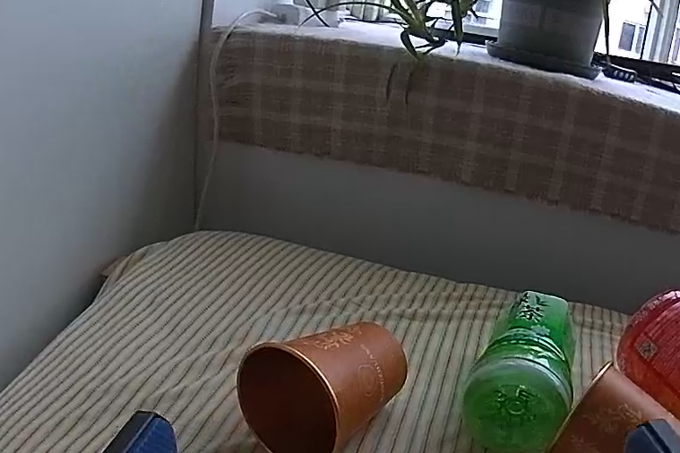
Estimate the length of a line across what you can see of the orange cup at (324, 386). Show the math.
Actual size ≈ 5.9 cm
Edges: (284, 342), (361, 427)
Size in pixels = √((361 - 284)² + (427 - 342)²) = 115 px
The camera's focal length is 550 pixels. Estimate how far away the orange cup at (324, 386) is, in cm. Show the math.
Distance = focal length × actual size / size in pixels = 550 × 5.9 / 115 = 28.2 cm
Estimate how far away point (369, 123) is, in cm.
56.7
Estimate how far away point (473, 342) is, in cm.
42.1
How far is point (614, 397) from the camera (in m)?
0.277
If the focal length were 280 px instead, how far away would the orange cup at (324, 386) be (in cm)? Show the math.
Distance = focal length × actual size / size in pixels = 280 × 5.9 / 115 = 14.4 cm
